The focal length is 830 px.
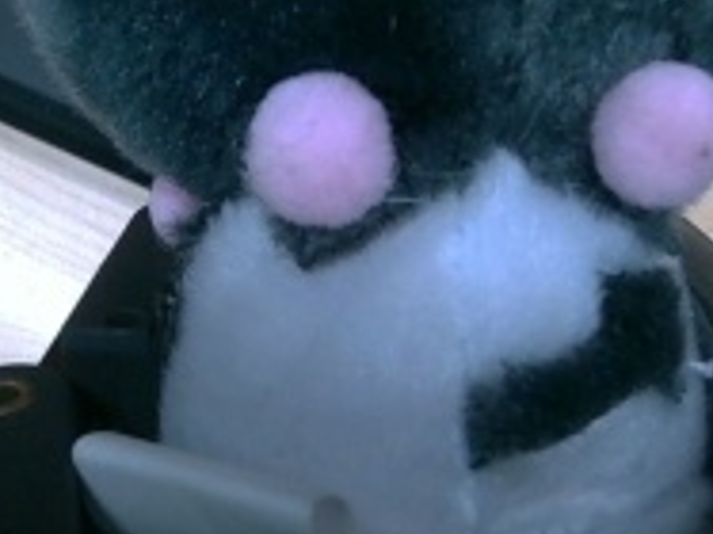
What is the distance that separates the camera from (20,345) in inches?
11.71

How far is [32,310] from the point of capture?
29.6 cm

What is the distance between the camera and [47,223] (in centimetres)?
29.1

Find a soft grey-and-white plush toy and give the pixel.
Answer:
(425,341)

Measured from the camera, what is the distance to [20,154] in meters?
0.288
